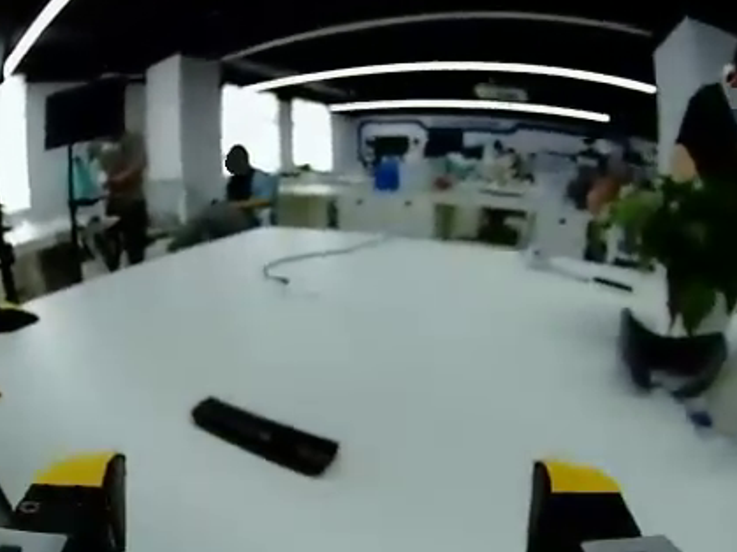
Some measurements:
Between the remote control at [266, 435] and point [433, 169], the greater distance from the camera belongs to point [433, 169].
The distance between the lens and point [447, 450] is 302 millimeters.
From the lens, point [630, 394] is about 359 millimeters away.
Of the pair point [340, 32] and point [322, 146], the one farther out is point [322, 146].
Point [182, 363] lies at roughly 420 millimeters from the camera.
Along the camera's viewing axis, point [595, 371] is 418 millimeters out.
